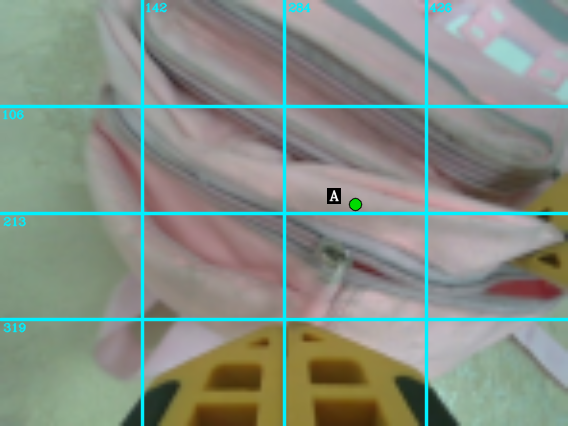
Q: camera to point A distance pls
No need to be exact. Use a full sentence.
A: Looking through the camera, point A is about 11 centimeters away.
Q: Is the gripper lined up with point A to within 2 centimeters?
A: no
